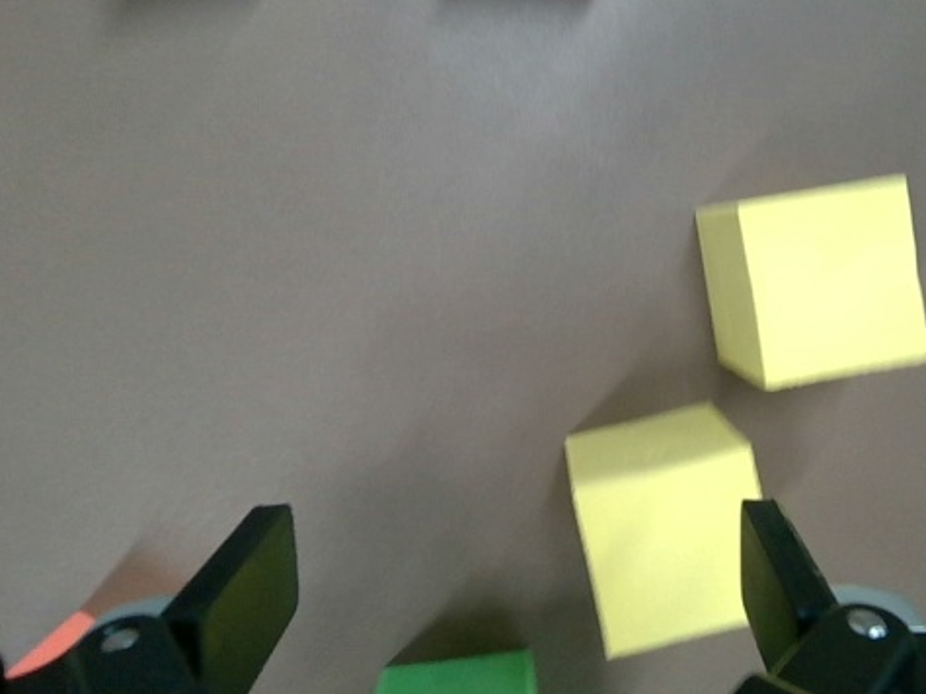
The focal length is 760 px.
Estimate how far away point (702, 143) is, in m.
0.311
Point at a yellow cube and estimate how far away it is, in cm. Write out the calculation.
Position in the image: (661, 484)
Edges: (650, 417), (697, 636)
Size in pixels = sqrt((697 - 650)^2 + (636 - 417)^2) = 224 px
Physical size: about 8.0 cm
Depth = focal length * physical size / size in pixels = 760 * 8.0 / 224 = 27.1 cm
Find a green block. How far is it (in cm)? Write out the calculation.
Position in the image: (492, 669)
Edges: (381, 677), (535, 677)
Size in pixels = 535 - 381 = 154 px
Physical size: about 6.4 cm
Depth = focal length * physical size / size in pixels = 760 * 6.4 / 154 = 31.6 cm
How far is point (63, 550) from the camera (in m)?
0.303
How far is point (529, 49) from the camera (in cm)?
30.7
